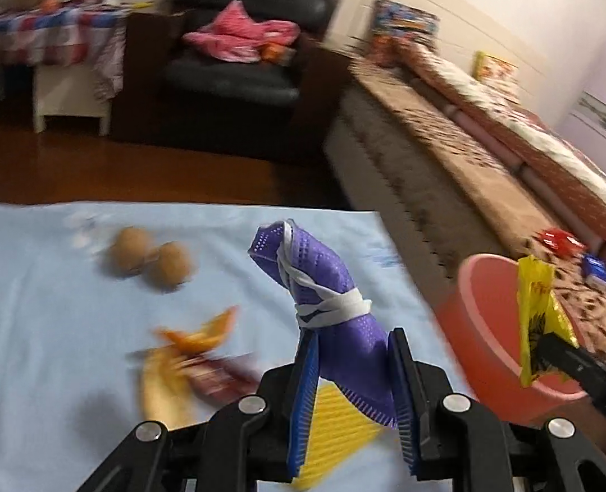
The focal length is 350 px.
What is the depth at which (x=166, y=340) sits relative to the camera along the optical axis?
23.5 centimetres

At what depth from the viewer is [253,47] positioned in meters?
1.345

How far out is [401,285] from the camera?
35.1cm

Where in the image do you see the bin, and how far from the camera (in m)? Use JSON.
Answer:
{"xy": [476, 322], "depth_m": 0.297}

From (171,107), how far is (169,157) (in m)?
0.199

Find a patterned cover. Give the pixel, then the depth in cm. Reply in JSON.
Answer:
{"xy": [499, 187], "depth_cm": 70.8}

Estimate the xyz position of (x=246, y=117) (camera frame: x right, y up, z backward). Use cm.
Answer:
(-23.7, 50.8, -130.4)

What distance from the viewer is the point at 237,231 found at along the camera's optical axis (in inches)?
13.26

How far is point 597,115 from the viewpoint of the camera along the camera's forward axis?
2019 mm

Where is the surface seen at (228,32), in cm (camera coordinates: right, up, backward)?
(-36.0, 93.2, -129.5)

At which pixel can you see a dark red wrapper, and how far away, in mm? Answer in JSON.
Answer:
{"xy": [218, 378], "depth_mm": 218}

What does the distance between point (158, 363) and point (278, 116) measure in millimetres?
1264

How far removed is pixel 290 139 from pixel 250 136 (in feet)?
0.549

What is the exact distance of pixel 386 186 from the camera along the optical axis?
102.1 centimetres

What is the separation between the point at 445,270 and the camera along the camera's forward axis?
75.8 cm

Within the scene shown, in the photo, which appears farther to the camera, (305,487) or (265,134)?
(265,134)

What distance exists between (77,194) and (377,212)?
1.018 m

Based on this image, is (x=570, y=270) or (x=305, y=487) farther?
(x=570, y=270)

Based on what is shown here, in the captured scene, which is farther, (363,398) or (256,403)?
(363,398)

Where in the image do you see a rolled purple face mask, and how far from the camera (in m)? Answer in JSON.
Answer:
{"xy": [324, 288], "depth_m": 0.124}

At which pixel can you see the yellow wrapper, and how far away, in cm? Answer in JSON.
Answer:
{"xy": [538, 316], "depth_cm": 20.0}

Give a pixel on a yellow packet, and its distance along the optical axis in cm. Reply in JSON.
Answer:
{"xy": [336, 428], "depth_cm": 21.3}

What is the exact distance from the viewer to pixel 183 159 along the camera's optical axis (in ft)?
4.308
